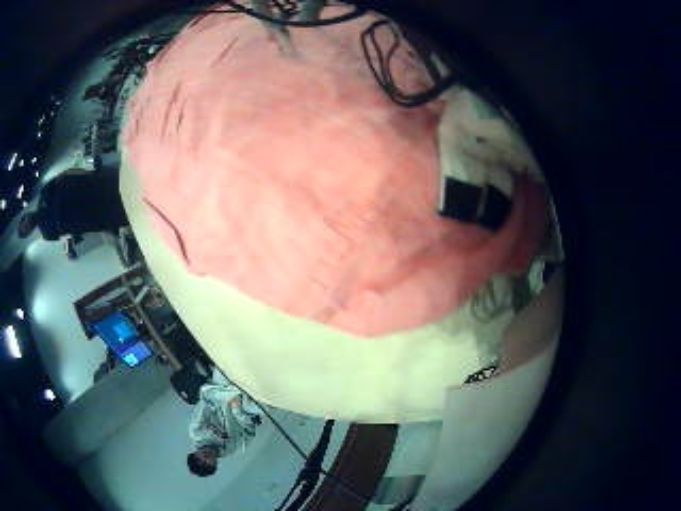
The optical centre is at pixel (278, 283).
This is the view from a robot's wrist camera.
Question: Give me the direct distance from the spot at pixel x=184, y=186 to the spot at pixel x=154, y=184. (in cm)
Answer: I'd say 9.8 cm.

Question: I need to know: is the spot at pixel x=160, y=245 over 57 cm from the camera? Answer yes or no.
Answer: No.

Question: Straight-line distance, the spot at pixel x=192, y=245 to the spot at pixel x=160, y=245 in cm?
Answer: ~12.5 cm

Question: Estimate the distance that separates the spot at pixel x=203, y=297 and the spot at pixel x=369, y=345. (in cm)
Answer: 21.5 cm or so.

